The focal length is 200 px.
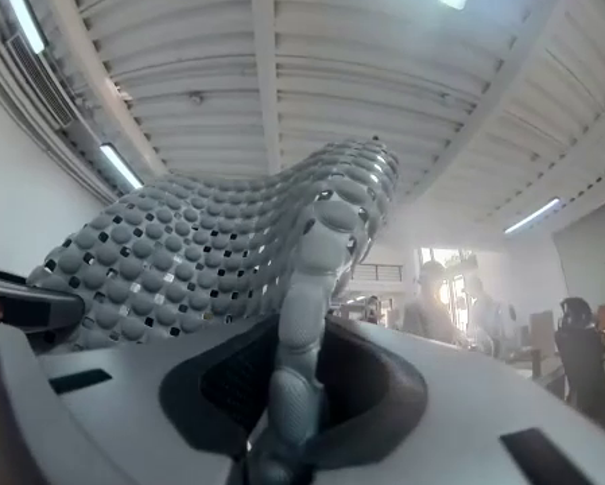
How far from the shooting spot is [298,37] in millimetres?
1023

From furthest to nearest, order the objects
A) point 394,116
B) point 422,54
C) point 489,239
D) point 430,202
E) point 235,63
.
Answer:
point 489,239 → point 430,202 → point 394,116 → point 235,63 → point 422,54

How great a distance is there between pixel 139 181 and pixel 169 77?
1536 mm

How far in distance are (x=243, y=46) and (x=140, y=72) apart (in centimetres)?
103.8

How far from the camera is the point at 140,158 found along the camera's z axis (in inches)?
80.54

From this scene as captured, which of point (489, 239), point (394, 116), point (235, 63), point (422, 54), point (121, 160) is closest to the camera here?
point (422, 54)

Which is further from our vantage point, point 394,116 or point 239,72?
point 394,116

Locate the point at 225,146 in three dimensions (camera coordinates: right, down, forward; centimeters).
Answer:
(-89.1, -109.3, 209.7)

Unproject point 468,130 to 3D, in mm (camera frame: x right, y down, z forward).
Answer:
(1595, -1022, 1446)

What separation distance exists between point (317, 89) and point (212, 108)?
3.370 feet

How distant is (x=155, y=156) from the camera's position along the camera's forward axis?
7.140 ft

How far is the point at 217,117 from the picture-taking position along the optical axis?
172.0cm

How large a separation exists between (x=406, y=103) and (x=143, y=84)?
245.9 centimetres

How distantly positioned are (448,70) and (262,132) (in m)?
1.806

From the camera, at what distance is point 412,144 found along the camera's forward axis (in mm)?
1850

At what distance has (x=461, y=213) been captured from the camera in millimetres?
3003

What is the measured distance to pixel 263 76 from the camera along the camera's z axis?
1.215 m

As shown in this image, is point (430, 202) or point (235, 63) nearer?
point (235, 63)

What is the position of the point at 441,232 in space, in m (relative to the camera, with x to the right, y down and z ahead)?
(2.827, -0.145, 3.709)

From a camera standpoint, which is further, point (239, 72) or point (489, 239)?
point (489, 239)

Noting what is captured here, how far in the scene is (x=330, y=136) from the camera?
1.888 metres

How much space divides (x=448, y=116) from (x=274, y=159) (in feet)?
6.003

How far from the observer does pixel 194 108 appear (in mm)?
1606
